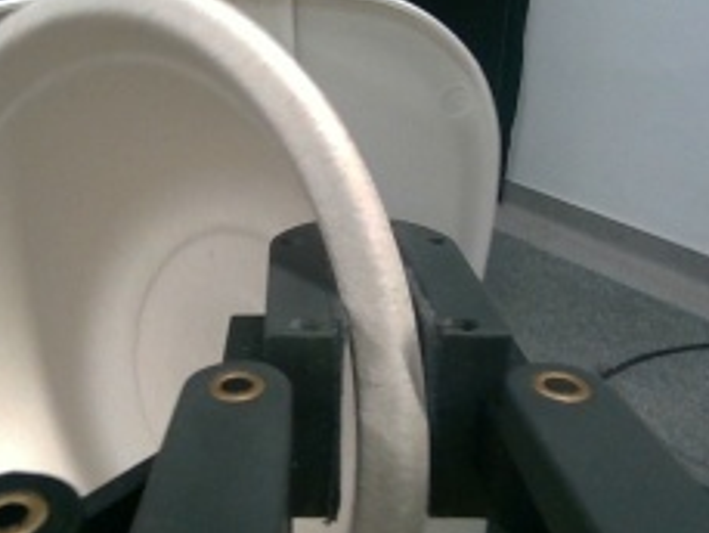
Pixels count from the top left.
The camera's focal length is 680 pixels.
Input: How far does the bowl near (91, 336) lie from the point of view of this shot in cm?
Output: 18.6 centimetres
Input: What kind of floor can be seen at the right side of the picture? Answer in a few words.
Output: Grey carpet
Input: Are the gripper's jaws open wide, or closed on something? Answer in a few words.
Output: Closed on something
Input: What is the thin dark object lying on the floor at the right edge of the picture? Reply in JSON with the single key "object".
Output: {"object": "black cable"}
